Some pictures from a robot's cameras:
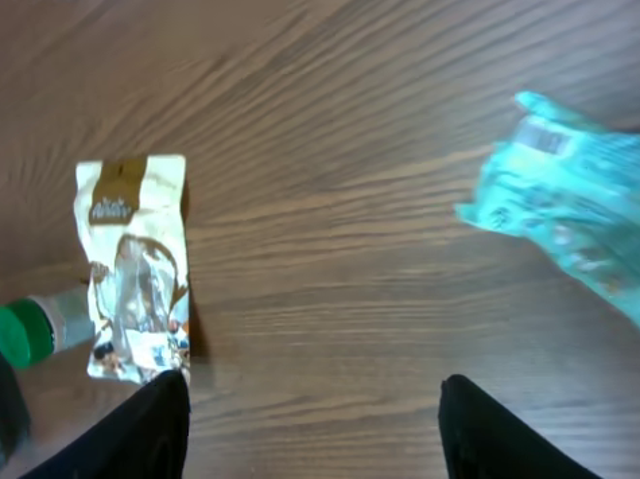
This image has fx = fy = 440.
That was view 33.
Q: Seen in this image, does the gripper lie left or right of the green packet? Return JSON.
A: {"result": "left"}
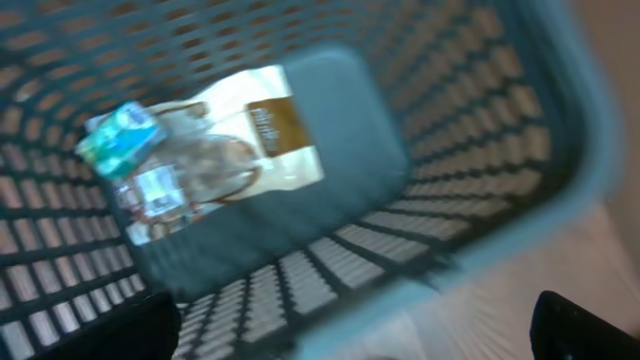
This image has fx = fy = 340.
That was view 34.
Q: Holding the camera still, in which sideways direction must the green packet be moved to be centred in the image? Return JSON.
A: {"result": "right"}
